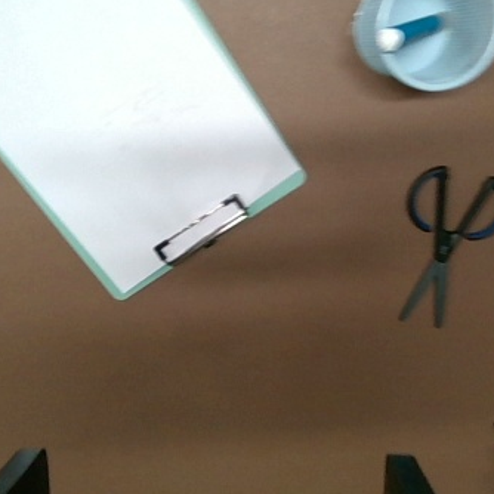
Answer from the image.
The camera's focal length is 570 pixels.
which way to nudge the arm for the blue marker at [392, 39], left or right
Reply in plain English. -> To center on the blue marker at [392, 39], the arm must translate right.
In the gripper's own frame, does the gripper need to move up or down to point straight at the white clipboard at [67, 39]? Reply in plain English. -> To aim directly at the white clipboard at [67, 39], the end effector must shift, in its own frame, up.
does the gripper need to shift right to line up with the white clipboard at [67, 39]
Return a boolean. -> false
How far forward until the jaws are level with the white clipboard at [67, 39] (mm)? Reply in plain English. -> The along-axis distance from the fingertips to the white clipboard at [67, 39] works out to 351mm.
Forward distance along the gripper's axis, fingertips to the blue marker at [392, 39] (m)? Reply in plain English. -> The approach depth from the fingertips to the blue marker at [392, 39] is about 0.262m.
